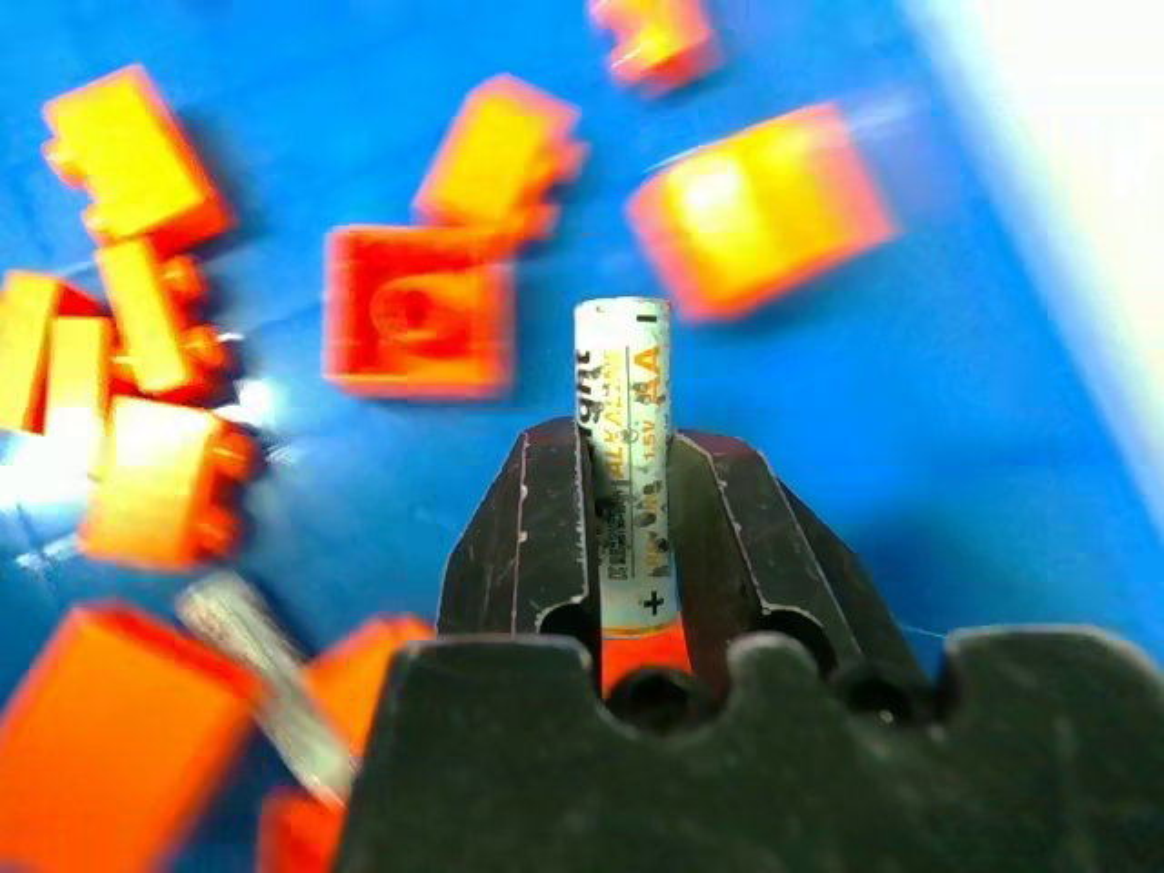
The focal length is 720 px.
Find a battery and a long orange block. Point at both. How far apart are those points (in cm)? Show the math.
Battery: pixel (621, 331), depth ≈ 10.2 cm
Long orange block: pixel (171, 459), depth ≈ 15.3 cm
Difference in the image plane ≈ 9.5 cm
Depth difference = 15.3 - 10.2 = 5.1 cm
Distance = √(difference in the image plane² + depth difference²) = √(9.5² + 5.1²) = 10.8 cm
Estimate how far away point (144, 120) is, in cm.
16.0
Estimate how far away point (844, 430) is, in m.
0.175
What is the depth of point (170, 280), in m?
0.160
